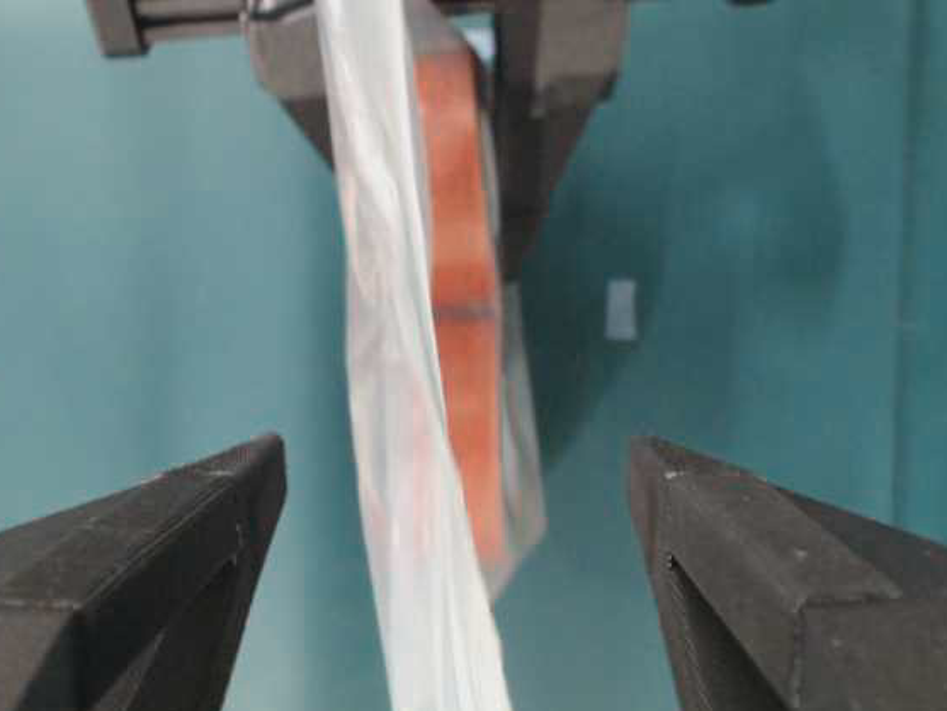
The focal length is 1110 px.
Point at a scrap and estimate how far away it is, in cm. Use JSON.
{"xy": [618, 310], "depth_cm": 34.6}
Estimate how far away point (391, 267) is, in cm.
17.3
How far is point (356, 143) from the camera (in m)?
0.18
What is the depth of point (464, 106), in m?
0.23
